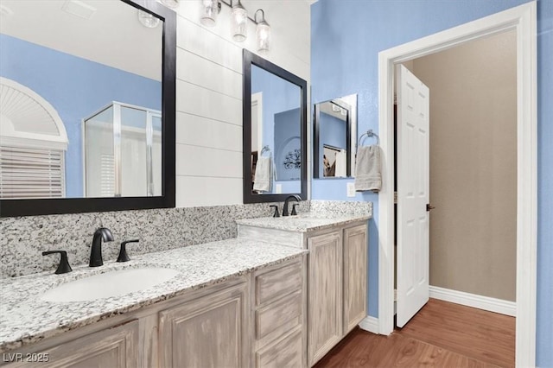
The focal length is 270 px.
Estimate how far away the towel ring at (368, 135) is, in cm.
222.3
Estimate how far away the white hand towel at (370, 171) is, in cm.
214.6
